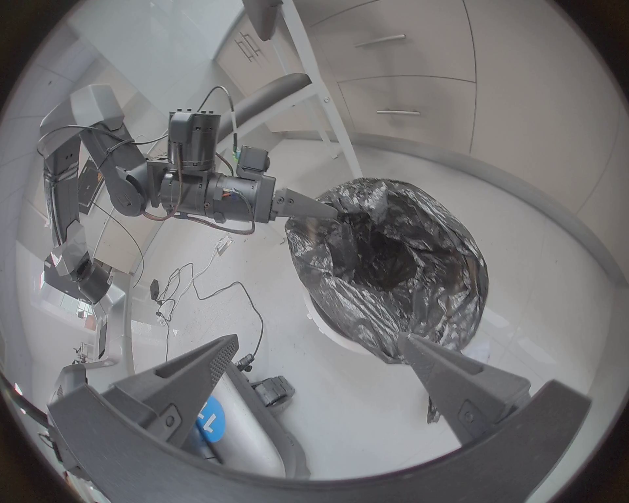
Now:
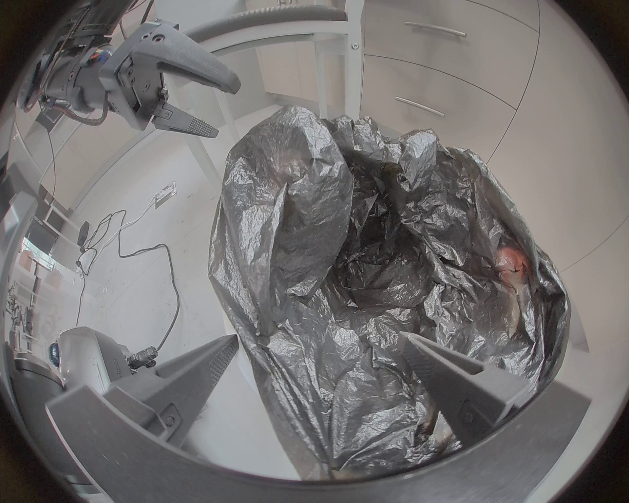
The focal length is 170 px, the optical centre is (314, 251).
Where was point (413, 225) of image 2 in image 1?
[394, 236]
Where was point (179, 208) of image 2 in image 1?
[240, 252]
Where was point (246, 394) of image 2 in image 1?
[323, 374]
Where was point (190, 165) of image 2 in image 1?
hidden
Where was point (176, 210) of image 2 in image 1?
[238, 254]
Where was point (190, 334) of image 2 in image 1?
[274, 340]
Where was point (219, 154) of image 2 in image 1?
hidden
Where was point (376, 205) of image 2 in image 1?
[373, 226]
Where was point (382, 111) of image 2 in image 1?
[372, 124]
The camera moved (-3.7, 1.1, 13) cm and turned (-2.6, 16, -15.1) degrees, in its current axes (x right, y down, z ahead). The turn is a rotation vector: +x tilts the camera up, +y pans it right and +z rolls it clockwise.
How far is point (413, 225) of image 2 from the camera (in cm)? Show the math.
In image 1: (394, 236)
Lens distortion: too large to triangulate
Depth by eye ≈ 13.4 cm
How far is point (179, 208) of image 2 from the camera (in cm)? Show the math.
In image 1: (240, 252)
Lens distortion: too large to triangulate
Depth by eye ≈ 51.5 cm
